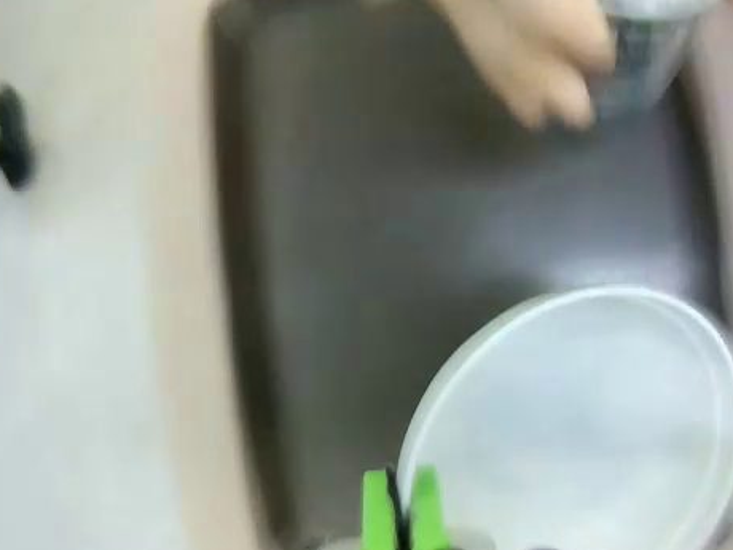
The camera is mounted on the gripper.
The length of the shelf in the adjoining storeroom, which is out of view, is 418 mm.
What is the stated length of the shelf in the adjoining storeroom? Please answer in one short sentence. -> The stated length of the shelf is 418 mm.
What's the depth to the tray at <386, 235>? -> 31.2 centimetres
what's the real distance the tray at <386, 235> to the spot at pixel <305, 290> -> 5.5 centimetres
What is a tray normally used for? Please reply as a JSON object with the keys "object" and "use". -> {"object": "tray", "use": "holding or carrying items"}
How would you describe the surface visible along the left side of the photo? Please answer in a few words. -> A plain, pale surface
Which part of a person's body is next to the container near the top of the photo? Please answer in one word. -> Hand
